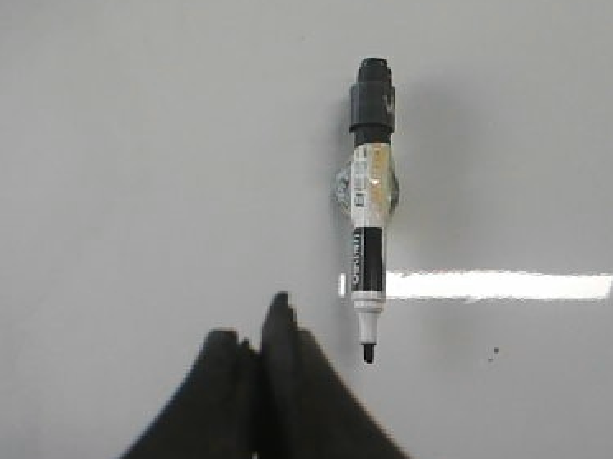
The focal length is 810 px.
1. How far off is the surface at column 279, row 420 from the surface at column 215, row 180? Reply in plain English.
The surface at column 215, row 180 and the surface at column 279, row 420 are 28.1 centimeters apart.
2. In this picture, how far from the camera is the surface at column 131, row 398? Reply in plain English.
Measured from the camera, the surface at column 131, row 398 is 36.2 centimeters away.
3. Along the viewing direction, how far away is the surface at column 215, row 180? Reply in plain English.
The camera is separated from the surface at column 215, row 180 by 37.7 centimeters.
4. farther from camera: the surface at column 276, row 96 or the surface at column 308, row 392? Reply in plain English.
As for the surface at column 276, row 96 and the surface at column 308, row 392, the farther away is the surface at column 276, row 96.
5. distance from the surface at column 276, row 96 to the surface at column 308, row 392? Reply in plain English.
In the real scene, the surface at column 276, row 96 and the surface at column 308, row 392 are separated by 29.5 centimeters, point to point.
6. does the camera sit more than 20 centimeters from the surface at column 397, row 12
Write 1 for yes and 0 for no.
1
